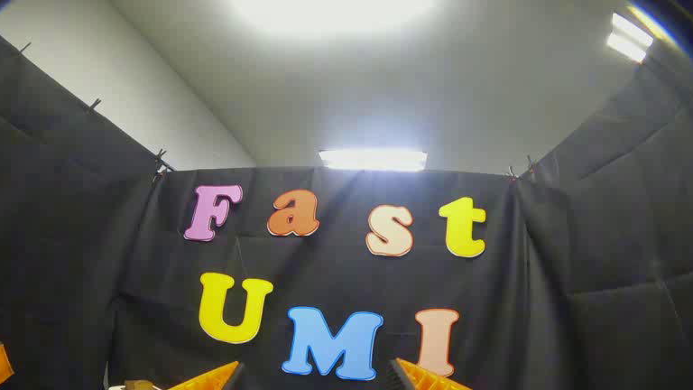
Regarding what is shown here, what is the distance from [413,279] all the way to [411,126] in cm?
207.9

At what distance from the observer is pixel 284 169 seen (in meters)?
1.319

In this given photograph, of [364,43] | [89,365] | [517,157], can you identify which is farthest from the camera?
[517,157]

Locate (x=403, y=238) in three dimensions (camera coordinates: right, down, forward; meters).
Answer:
(0.222, 0.185, 1.083)

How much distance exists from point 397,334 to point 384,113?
223.5cm

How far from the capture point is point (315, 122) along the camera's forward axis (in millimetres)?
2826

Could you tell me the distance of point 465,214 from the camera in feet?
3.715

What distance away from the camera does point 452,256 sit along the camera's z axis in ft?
3.373

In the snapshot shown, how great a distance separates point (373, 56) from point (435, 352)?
219.3 centimetres

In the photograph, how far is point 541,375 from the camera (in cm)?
54.1

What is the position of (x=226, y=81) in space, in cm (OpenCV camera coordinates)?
(-104.1, -123.7, 232.2)

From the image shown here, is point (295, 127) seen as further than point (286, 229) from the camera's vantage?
Yes

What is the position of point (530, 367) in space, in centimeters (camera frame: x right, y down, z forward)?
(60.2, 55.7, 60.6)

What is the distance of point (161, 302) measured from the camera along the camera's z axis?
967 mm

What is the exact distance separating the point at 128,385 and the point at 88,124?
1.244 meters

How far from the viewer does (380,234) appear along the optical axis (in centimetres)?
110.1

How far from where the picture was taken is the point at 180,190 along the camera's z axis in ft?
4.263

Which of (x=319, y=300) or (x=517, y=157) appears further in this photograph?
(x=517, y=157)

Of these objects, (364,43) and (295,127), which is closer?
(364,43)

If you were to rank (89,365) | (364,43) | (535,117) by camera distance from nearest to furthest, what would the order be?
(89,365) < (364,43) < (535,117)

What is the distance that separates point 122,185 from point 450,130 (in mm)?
2678

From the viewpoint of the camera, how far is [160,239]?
44.94 inches

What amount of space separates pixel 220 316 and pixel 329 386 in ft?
1.691
